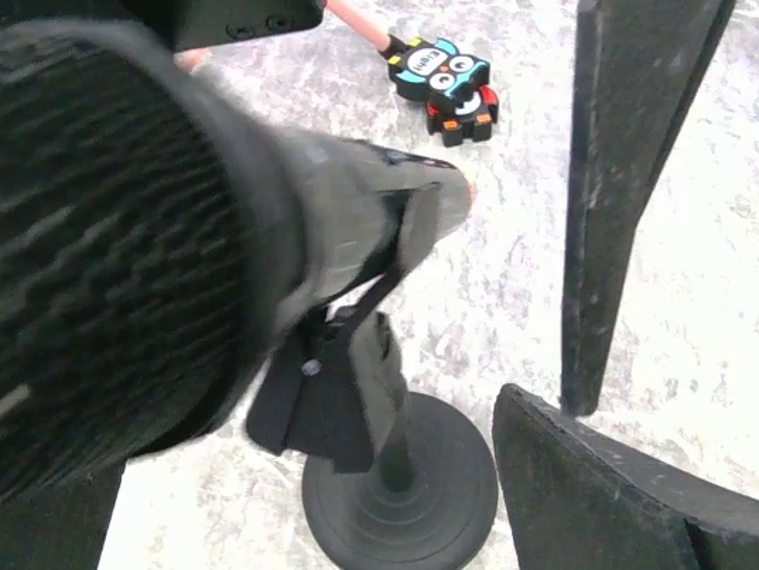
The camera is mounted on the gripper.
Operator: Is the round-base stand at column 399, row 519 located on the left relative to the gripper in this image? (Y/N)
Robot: N
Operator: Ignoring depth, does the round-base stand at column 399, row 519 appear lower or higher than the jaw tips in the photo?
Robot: lower
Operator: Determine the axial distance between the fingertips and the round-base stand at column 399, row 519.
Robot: about 1.7 inches
